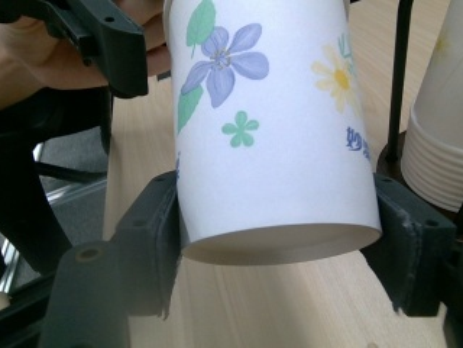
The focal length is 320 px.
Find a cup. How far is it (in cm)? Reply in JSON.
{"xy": [275, 187], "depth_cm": 6.3}
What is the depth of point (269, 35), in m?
0.068
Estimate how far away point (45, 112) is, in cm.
33.3
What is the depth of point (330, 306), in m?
0.176
